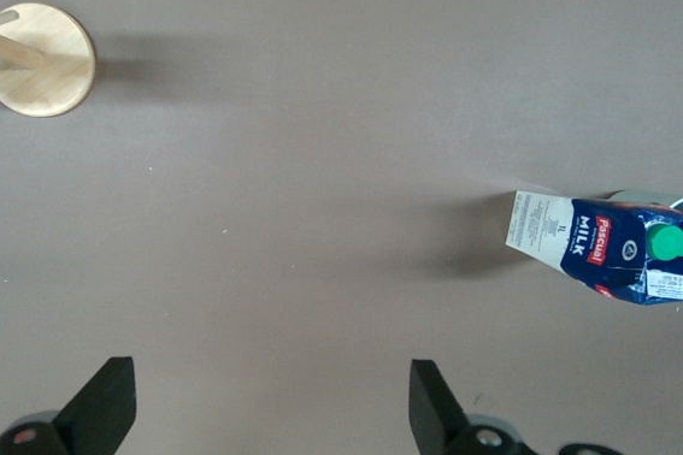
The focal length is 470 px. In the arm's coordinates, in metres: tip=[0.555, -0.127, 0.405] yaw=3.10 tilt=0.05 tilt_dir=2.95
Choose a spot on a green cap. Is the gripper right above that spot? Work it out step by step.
Green cap: at (665, 236)
Going straight down, the gripper lands at: (276, 230)
Error right in the image ≈ 0.327 m
Error up in the image ≈ 0.015 m
Image right, in the arm's axes = (cos(yaw), sin(yaw)) = (cos(3.10), sin(3.10)) = (-0.999, 0.042)
Image up, in the arm's axes = (-sin(yaw), cos(yaw)) = (-0.042, -0.999)
Move = error right × image right + error up × image up = 0.327 × (-0.999, 0.042) + 0.015 × (-0.042, -0.999) = (-0.327, -0.001) m
Goal = tip + move = (0.555, -0.127) + (-0.327, -0.001) = (0.228, -0.128) m
Length of the move = √((-0.327)² + (-0.001)²) = 0.327 m
Lined up (within 0.02 m)? 0.327 ≥ 0.02, so no
